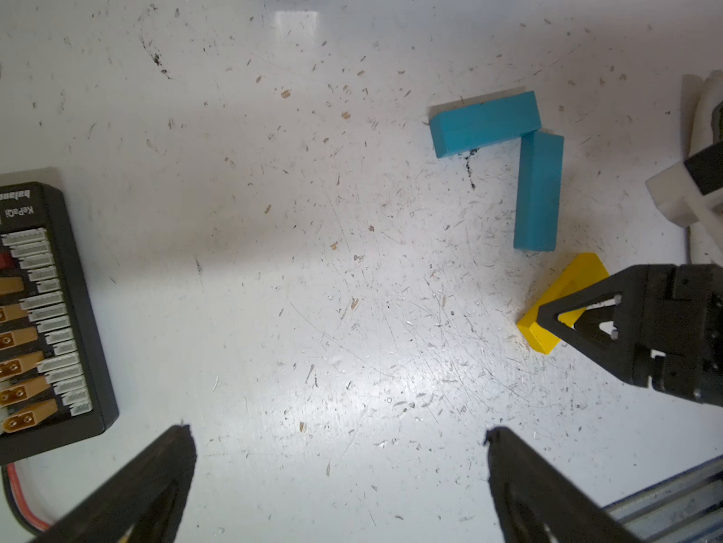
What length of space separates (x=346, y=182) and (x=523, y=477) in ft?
0.637

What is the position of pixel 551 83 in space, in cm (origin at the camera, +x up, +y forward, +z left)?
(15.5, 28.0, -16.6)

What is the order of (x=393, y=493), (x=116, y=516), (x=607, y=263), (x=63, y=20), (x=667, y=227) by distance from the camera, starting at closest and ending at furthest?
(x=116, y=516) → (x=63, y=20) → (x=393, y=493) → (x=607, y=263) → (x=667, y=227)

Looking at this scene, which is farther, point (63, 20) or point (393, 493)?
point (393, 493)

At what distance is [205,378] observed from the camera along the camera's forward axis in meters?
0.204

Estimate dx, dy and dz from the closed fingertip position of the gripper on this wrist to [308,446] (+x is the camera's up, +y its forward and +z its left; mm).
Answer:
(-73, 132, 34)

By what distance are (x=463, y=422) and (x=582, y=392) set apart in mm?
126

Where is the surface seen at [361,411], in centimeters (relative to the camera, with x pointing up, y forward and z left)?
(-10.2, 23.9, 0.1)

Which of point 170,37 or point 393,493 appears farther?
point 393,493

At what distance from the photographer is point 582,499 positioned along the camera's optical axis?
0.228ft

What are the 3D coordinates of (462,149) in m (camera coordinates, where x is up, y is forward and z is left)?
(0.089, 0.242, -0.077)

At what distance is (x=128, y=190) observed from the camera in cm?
18.7

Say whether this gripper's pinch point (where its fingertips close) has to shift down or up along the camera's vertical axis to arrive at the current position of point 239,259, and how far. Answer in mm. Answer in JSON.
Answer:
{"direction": "up", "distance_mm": 58}

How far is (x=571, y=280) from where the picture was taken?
10.95 inches

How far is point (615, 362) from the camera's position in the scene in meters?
0.199

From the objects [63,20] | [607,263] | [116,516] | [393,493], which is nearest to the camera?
[116,516]

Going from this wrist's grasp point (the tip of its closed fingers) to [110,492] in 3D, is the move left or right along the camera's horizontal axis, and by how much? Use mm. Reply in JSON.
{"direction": "left", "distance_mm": 49}

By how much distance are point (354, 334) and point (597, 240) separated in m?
0.246

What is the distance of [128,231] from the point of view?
0.615ft

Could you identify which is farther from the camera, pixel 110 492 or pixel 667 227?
pixel 667 227

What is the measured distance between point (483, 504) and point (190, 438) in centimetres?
27.9

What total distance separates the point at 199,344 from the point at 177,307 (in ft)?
0.092

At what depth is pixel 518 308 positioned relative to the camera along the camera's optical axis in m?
0.278

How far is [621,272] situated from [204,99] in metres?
0.294

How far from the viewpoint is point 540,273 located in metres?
0.283

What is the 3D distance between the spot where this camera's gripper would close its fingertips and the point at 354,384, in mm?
145

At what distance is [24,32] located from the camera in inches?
6.62
